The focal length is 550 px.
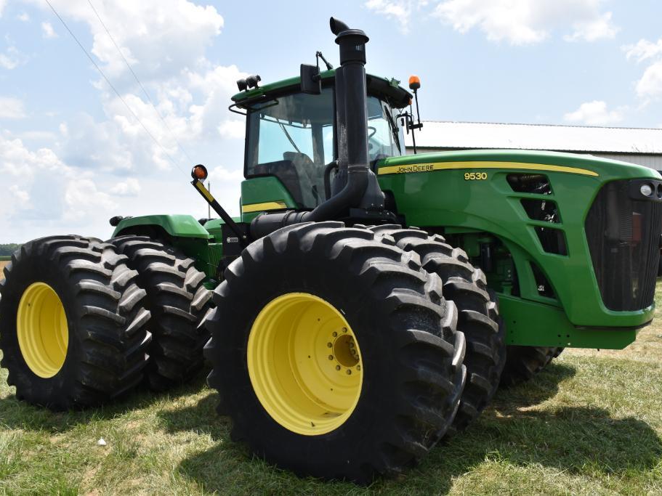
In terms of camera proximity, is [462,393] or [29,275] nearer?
[462,393]

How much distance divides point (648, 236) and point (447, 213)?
1345 mm

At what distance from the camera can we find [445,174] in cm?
411

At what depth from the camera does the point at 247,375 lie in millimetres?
3385

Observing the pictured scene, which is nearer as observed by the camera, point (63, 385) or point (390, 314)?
point (390, 314)

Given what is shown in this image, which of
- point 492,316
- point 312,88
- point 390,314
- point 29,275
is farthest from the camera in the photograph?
point 29,275

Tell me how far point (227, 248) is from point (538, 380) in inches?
122

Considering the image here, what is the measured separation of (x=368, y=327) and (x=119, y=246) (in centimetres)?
324

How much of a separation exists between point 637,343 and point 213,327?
599cm

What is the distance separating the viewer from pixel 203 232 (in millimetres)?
5847

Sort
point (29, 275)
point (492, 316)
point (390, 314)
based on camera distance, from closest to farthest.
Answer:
point (390, 314) < point (492, 316) < point (29, 275)

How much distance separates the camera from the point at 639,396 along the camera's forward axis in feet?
14.5

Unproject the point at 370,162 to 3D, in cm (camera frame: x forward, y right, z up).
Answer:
(462, 33, 72)

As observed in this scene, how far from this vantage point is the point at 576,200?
3598mm

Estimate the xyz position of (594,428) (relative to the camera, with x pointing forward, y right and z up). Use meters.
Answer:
(3.71, 1.80, -1.23)

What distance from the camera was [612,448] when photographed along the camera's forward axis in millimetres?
3359

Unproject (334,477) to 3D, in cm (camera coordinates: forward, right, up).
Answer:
(297, 2, -125)

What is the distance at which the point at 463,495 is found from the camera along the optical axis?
283 cm

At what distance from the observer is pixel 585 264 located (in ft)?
11.7

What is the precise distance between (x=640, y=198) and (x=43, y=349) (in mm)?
4963

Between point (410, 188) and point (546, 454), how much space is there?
6.93 feet

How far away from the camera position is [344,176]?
4042 mm

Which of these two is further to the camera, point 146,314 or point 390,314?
point 146,314
